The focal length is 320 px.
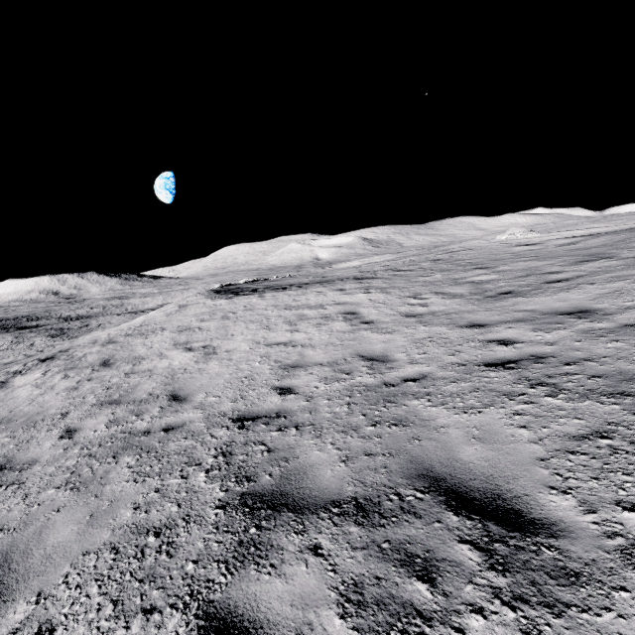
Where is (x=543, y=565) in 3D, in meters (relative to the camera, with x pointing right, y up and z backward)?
(1.39, -1.53, -1.96)

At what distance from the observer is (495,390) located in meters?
4.20

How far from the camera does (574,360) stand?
14.7ft

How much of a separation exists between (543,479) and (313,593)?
6.55ft

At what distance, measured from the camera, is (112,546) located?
286 centimetres

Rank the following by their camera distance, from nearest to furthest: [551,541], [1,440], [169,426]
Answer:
1. [551,541]
2. [169,426]
3. [1,440]

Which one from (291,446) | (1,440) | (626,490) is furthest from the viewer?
(1,440)

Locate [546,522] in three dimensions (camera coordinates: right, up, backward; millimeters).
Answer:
(1602, -1436, -2225)

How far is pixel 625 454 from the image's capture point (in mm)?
2605

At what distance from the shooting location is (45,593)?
2.51 m

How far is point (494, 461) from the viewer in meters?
2.93

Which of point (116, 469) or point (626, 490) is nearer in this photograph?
point (626, 490)

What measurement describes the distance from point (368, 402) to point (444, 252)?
20920 millimetres

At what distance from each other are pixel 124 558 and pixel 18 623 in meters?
0.69

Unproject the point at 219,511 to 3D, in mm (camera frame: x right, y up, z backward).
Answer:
(-933, -1852, -3031)

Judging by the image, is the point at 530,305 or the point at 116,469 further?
the point at 530,305

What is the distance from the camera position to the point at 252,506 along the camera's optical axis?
3.01m

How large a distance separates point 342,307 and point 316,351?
4.01 m

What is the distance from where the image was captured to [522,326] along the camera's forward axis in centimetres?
632

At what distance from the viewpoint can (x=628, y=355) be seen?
13.9 feet

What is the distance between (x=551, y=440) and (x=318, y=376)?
391cm

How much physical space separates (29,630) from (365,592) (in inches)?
93.9

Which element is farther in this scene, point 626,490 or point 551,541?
point 626,490
